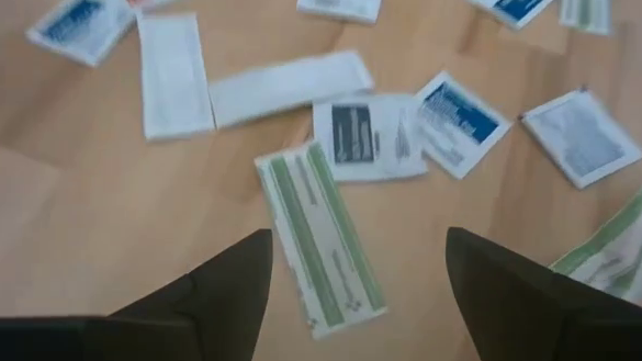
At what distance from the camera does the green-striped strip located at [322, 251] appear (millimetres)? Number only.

160

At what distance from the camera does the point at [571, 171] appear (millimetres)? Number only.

180

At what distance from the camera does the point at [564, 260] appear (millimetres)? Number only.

160

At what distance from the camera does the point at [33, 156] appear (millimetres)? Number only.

179

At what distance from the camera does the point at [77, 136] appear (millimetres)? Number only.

184

